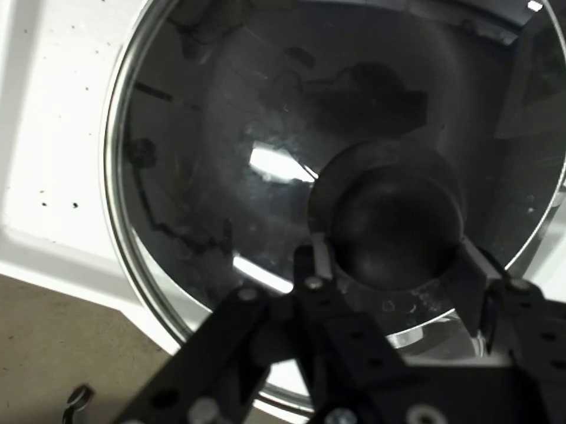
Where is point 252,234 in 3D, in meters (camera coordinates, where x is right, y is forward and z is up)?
(-0.015, 0.224, -0.011)

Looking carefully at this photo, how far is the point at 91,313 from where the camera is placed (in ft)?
4.47

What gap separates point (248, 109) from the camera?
0.22 metres

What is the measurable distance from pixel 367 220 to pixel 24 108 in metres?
0.31

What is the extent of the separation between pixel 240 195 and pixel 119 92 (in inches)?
2.87

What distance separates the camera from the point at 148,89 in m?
0.21

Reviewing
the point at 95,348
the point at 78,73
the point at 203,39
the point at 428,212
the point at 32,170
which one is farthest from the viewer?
the point at 95,348

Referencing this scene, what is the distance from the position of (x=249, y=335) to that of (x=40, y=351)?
1.57 meters

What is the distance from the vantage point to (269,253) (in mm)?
223

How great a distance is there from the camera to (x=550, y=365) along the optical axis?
0.09 meters

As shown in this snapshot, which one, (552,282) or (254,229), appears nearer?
(254,229)

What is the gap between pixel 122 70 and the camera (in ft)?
0.64

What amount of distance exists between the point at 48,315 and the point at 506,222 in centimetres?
145.3

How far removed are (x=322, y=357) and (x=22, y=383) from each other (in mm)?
1697

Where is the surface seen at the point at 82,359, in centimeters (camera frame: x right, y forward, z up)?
(-64.4, 143.0, -47.6)

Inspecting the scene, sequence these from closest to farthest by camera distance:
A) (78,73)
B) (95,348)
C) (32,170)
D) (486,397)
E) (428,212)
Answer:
1. (486,397)
2. (428,212)
3. (78,73)
4. (32,170)
5. (95,348)

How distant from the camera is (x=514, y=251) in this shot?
20.5 cm

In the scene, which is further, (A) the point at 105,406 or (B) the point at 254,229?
(A) the point at 105,406

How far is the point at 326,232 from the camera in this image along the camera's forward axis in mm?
167

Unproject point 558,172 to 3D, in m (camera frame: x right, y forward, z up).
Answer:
(0.131, 0.199, 0.019)

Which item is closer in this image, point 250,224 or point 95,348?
point 250,224

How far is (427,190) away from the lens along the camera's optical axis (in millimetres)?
151

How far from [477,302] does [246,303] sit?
0.242 feet
